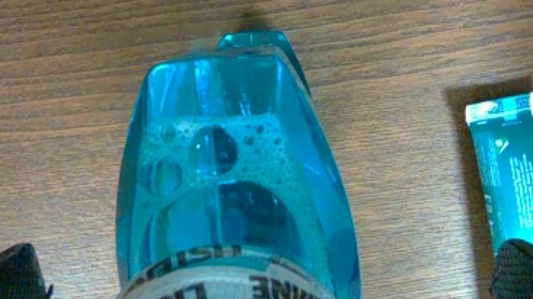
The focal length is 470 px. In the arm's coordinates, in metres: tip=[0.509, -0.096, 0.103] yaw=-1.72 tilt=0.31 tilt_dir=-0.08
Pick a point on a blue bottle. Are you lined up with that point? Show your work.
Blue bottle: at (232, 184)
Going straight down, the gripper lands at: (269, 263)
Offset right in the picture ≈ -0.007 m
Offset up in the picture ≈ 0.015 m
Picture right, in the arm's axes = (cos(yaw), sin(yaw)) = (cos(-1.72), sin(-1.72)) = (-0.149, -0.989)
Picture up, in the arm's axes = (-sin(yaw), cos(yaw)) = (0.989, -0.149)
Move = offset right * picture right + offset up * picture up = -0.007 * (-0.149, -0.989) + 0.015 * (0.989, -0.149) = (0.016, 0.005) m
Target = tip + move = (0.509, -0.096) + (0.016, 0.005) = (0.525, -0.091) m
Distance to move = sqrt(0.016^2 + 0.005^2) = 0.017 m
Lined up (within 0.02 m)? 0.017 < 0.02, so yes
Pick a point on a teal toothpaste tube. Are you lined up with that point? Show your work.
Teal toothpaste tube: at (507, 121)
Going straight down, the gripper lands at: (269, 263)
Offset right in the picture ≈ 0.094 m
Offset up in the picture ≈ 0.011 m
Picture right, in the arm's axes = (cos(yaw), sin(yaw)) = (cos(-1.72), sin(-1.72)) = (-0.149, -0.989)
Picture up, in the arm's axes = (-sin(yaw), cos(yaw)) = (0.989, -0.149)
Move = offset right * picture right + offset up * picture up = 0.094 * (-0.149, -0.989) + 0.011 * (0.989, -0.149) = (-0.003, -0.095) m
Target = tip + move = (0.509, -0.096) + (-0.003, -0.095) = (0.506, -0.191) m
Distance to move = sqrt((-0.003)^2 + (-0.095)^2) = 0.095 m
Lined up (within 0.02 m)? 0.095 >= 0.02, so no
